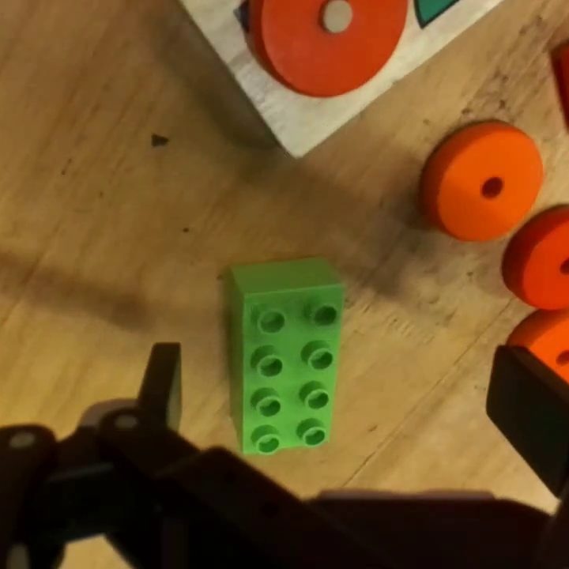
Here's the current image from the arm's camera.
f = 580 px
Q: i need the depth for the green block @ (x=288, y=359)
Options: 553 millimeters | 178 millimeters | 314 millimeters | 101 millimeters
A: 178 millimeters
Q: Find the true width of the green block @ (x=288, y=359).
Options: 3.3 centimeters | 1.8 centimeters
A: 3.3 centimeters
